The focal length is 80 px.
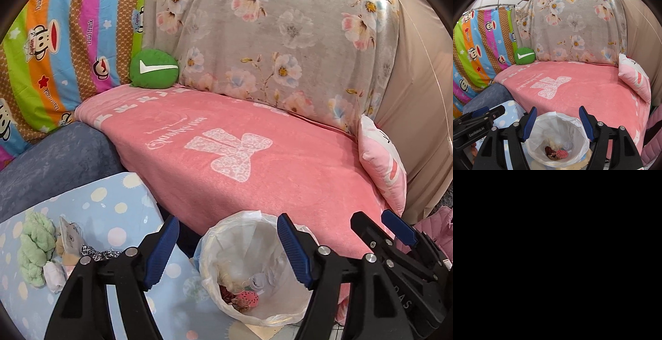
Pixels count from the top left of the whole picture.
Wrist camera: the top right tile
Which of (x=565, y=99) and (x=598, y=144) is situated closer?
(x=598, y=144)

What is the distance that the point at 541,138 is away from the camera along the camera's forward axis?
14.44 inches

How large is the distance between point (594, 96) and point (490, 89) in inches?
43.86

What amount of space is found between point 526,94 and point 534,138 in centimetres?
28.3

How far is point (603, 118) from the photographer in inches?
11.01

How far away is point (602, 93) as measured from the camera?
0.401 meters

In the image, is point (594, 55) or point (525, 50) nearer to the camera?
point (594, 55)

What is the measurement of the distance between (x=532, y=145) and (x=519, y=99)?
0.415 metres

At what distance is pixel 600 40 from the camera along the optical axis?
607 mm

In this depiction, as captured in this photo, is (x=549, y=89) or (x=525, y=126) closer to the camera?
(x=525, y=126)

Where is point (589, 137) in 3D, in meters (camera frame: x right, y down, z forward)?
(0.034, 0.053, 0.070)

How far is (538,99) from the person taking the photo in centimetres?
44.0

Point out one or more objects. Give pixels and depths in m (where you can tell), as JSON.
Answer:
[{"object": "white plastic liner", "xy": [544, 121], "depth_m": 0.367}, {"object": "green round cushion", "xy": [525, 56], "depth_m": 1.109}, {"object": "pink blanket", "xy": [583, 91], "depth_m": 0.447}, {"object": "pink pillow", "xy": [635, 81]}]

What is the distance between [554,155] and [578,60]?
0.929 meters

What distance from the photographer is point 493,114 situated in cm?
9.8

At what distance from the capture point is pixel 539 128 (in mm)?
359

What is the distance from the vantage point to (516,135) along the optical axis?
0.200ft

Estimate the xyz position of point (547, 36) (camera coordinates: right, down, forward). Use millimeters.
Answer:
(-132, -643, 857)
